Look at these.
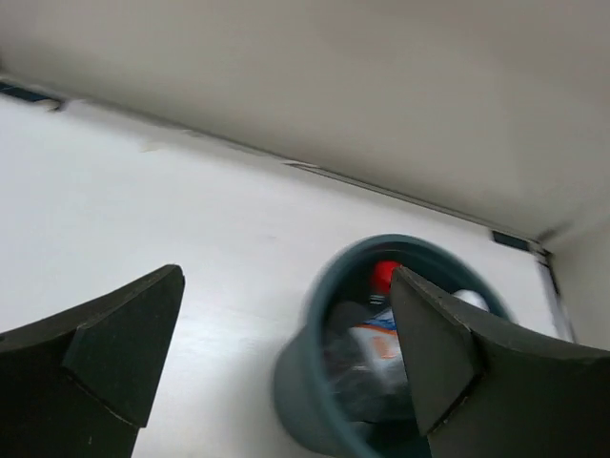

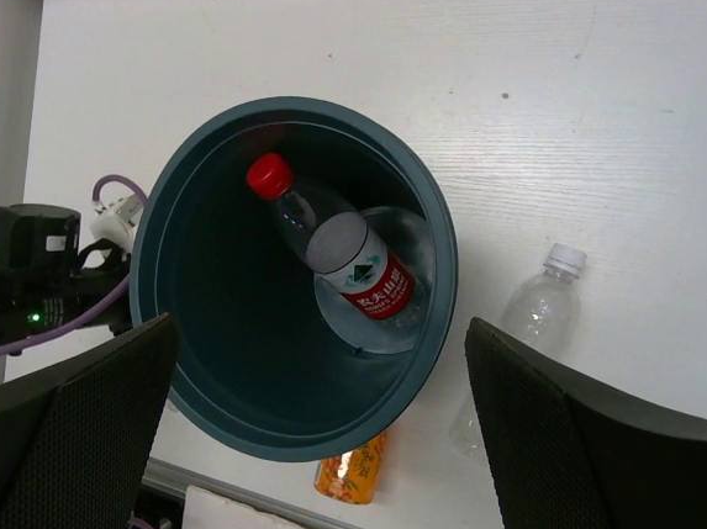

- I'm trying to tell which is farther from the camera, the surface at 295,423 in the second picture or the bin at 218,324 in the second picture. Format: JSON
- {"value": "bin at 218,324 in the second picture"}
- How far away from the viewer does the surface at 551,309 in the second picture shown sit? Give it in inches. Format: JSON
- {"value_in": 18.4}
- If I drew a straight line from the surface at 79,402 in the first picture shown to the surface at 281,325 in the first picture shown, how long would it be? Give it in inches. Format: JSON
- {"value_in": 19.0}
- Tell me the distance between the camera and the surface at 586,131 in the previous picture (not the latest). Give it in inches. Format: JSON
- {"value_in": 23.9}
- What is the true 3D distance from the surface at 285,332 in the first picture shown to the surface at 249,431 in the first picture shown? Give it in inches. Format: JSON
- {"value_in": 5.5}
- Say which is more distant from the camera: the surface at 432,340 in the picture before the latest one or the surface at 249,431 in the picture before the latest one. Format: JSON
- {"value": "surface at 249,431 in the picture before the latest one"}
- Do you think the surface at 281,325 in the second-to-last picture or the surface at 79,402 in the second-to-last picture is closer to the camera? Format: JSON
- {"value": "surface at 79,402 in the second-to-last picture"}
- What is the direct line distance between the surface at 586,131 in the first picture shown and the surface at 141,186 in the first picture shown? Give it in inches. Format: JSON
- {"value_in": 28.7}
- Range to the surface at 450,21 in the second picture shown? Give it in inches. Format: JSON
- {"value_in": 20.4}
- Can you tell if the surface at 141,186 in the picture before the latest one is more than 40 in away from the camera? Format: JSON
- {"value": false}
